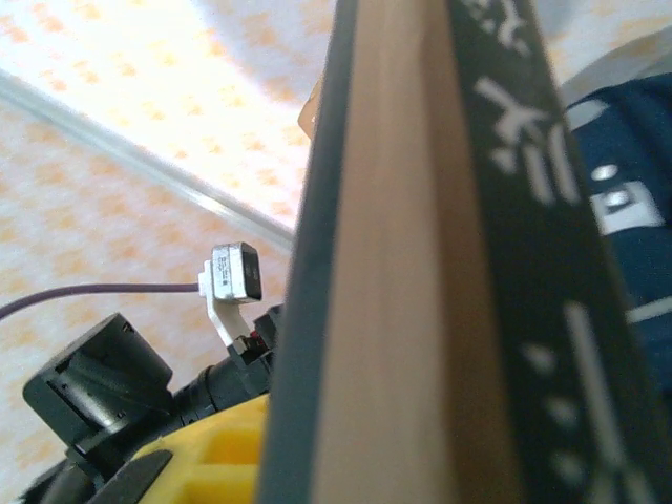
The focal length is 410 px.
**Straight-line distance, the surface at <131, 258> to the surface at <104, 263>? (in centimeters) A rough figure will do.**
5 cm

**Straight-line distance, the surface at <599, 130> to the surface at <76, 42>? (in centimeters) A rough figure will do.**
78 cm

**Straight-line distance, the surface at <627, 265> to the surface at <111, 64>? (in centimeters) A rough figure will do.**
80 cm

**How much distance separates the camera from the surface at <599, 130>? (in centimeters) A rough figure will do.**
41 cm

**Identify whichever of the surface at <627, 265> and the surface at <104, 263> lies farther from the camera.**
The surface at <104, 263>

